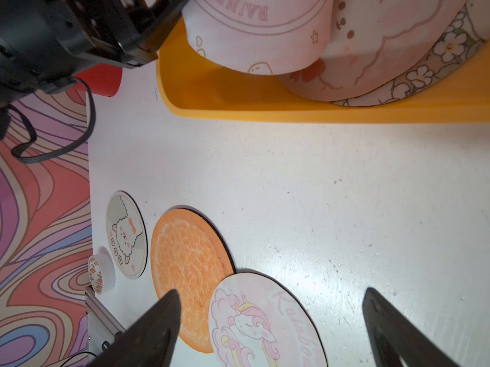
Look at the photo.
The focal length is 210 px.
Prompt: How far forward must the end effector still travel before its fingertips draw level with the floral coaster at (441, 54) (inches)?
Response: around 4.7 in

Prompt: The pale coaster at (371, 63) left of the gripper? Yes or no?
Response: no

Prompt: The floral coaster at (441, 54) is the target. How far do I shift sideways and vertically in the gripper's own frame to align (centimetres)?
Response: right 12.5 cm; up 10.0 cm

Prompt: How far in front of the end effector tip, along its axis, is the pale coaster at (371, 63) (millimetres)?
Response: around 141 mm

